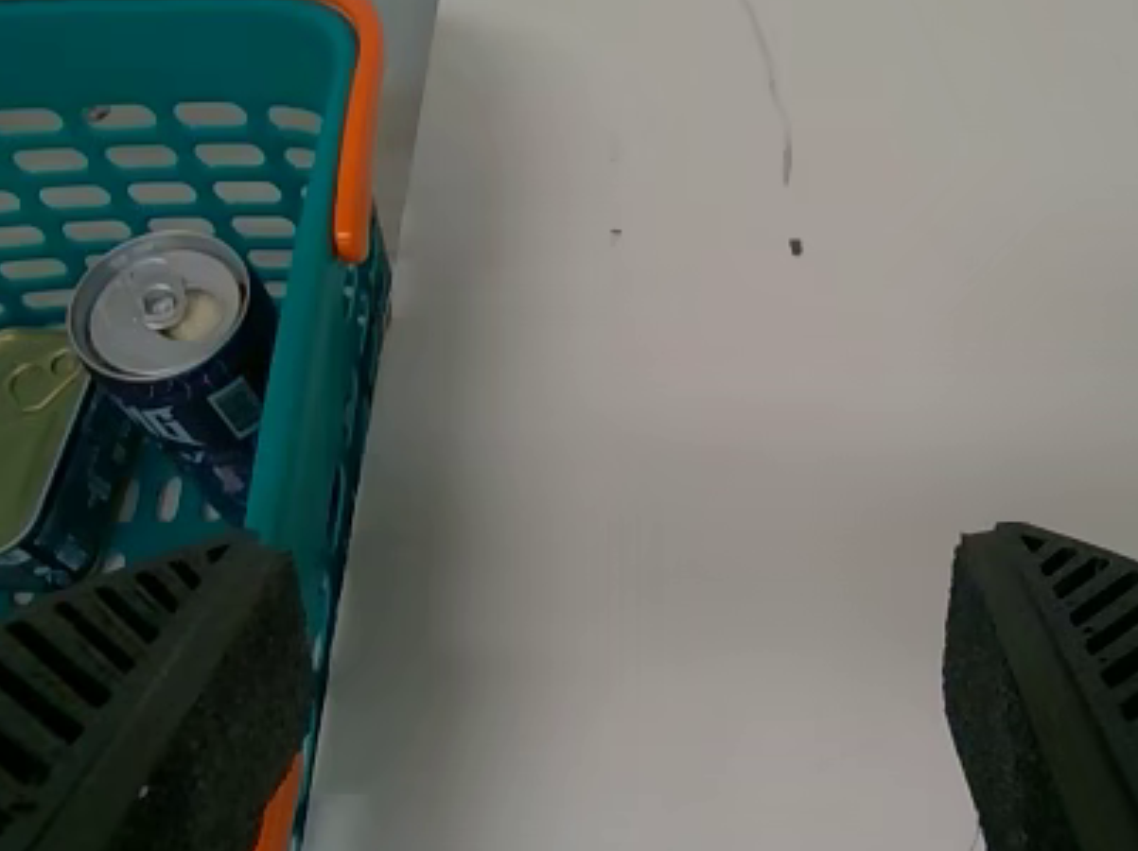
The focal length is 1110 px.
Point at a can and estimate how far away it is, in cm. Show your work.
Location: (174, 321)
Edge pixels: (138, 421), (268, 299)
Size in the image = sqrt((268 - 138)^2 + (421 - 299)^2) = 178 px
Actual size ≈ 5.4 cm
Distance = focal length * actual size / size in the image = 1110 * 5.4 / 178 = 33.7 cm
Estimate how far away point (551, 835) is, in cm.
27.7
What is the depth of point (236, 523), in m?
0.415
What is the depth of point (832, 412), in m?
0.330
